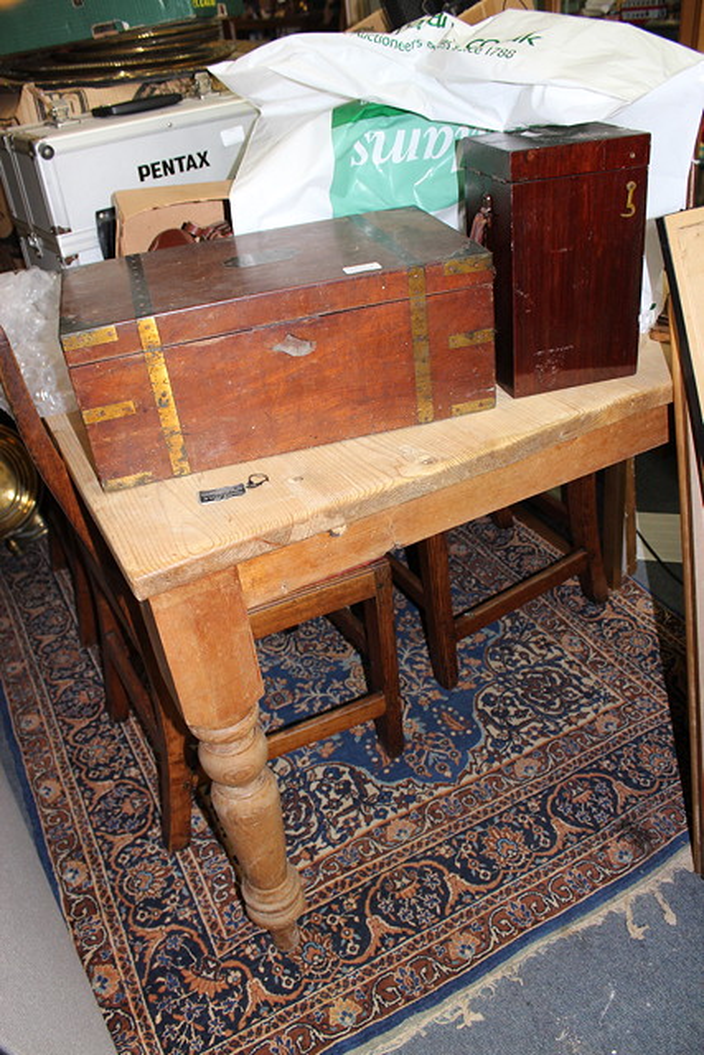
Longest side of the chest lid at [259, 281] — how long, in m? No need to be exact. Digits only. 0.5
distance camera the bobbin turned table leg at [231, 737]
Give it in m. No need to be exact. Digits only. 1.6
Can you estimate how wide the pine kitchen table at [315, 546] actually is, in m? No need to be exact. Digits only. 0.7
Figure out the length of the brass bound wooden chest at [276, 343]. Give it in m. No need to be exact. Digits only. 0.5
